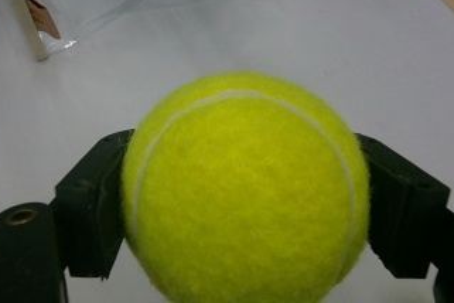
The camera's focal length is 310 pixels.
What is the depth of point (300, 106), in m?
0.07
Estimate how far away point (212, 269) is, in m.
0.06
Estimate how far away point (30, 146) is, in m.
0.22
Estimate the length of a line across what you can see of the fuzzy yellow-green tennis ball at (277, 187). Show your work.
True span: about 5.7 cm
Edge pixels: (123, 187), (367, 187)
Apparent span = 367 - 123 = 244 px
